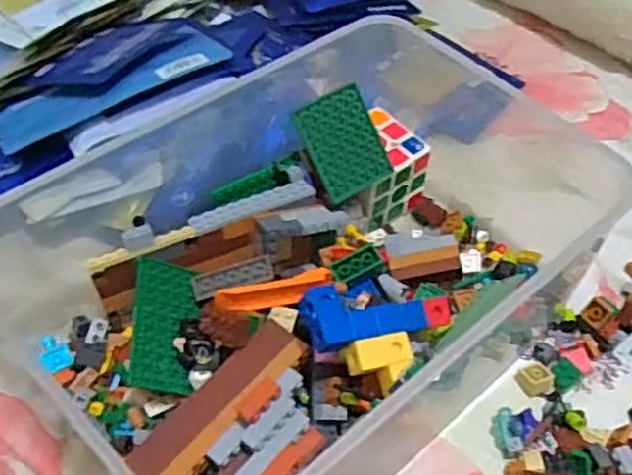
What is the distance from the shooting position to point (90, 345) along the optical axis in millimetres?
431

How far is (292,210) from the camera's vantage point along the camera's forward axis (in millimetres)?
454

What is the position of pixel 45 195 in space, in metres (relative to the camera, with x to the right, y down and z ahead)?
(-0.176, -0.027, 0.483)

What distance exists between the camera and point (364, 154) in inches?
18.16

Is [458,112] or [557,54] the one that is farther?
[557,54]

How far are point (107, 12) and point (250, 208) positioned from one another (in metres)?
0.285

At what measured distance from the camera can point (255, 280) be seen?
0.423 m

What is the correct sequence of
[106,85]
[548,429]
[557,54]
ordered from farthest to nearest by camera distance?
[557,54]
[106,85]
[548,429]

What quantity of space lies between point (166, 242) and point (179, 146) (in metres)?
0.080

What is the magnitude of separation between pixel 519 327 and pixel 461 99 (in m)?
0.213

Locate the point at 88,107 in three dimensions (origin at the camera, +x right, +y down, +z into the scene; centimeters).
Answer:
(-15.6, -8.9, 51.0)

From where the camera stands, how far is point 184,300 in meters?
0.425

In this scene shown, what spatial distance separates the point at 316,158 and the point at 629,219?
0.246 metres

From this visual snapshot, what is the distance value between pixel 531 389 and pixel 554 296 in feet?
0.224

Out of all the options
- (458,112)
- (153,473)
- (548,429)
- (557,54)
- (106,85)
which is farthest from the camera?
(557,54)

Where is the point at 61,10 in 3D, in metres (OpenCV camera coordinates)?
(-0.223, -0.199, 0.660)

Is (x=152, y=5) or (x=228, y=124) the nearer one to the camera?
(x=228, y=124)

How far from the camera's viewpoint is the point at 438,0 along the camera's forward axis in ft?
2.234

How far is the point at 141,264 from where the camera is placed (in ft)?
1.379

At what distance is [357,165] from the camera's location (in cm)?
46.0

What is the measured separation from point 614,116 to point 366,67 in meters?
0.211

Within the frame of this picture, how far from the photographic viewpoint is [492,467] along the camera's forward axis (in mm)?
388

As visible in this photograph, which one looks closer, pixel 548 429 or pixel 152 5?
pixel 548 429
